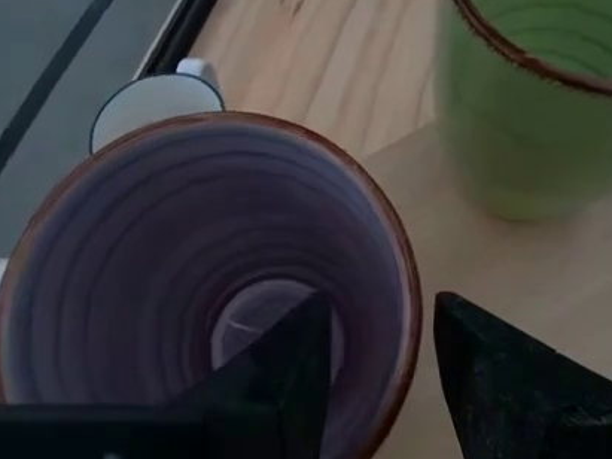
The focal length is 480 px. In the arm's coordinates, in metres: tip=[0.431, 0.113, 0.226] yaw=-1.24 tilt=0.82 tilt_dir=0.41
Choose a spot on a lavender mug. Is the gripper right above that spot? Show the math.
Lavender mug: pixel (219, 215)
Spot straight below the gripper: (393, 382)
Offset right in the image: about -0.043 m
Offset up in the image: about 0.028 m
Image right, in the arm's axes = (cos(yaw), sin(yaw)) = (cos(-1.24), sin(-1.24)) = (0.325, -0.946)
Image up, in the arm's axes = (-sin(yaw), cos(yaw)) = (0.946, 0.325)
Move = offset right * image right + offset up * image up = -0.043 * (0.325, -0.946) + 0.028 * (0.946, 0.325) = (0.013, 0.050) m
Target = tip + move = (0.431, 0.113) + (0.013, 0.050) = (0.444, 0.163) m
Length of the move = sqrt(0.013^2 + 0.050^2) = 0.052 m
Lined up (within 0.02 m)? 0.052 >= 0.02, so no
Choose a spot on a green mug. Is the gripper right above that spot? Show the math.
Green mug: pixel (600, 51)
Spot straight below the gripper: (393, 382)
Offset right in the image: about 0.079 m
Offset up in the image: about 0.105 m
Image right, in the arm's axes = (cos(yaw), sin(yaw)) = (cos(-1.24), sin(-1.24)) = (0.325, -0.946)
Image up, in the arm's axes = (-sin(yaw), cos(yaw)) = (0.946, 0.325)
Move = offset right * image right + offset up * image up = 0.079 * (0.325, -0.946) + 0.105 * (0.946, 0.325) = (0.125, -0.041) m
Target = tip + move = (0.431, 0.113) + (0.125, -0.041) = (0.556, 0.072) m
Length of the move = sqrt(0.125^2 + (-0.041)^2) = 0.132 m
Lined up (within 0.02 m)? 0.132 >= 0.02, so no
